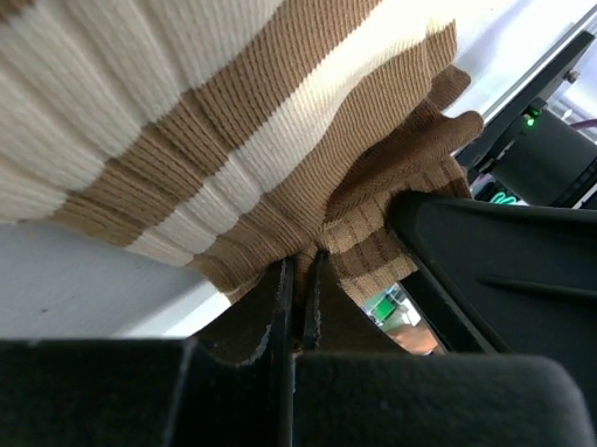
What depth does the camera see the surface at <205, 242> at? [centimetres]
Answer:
10.4 centimetres.
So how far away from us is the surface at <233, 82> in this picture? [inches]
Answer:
2.8 inches.
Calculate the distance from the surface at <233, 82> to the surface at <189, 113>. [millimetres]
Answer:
8 millimetres.
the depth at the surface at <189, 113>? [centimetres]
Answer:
7.1 centimetres.
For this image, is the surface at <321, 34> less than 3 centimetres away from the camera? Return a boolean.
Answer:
False
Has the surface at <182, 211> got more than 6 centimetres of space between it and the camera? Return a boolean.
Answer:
True
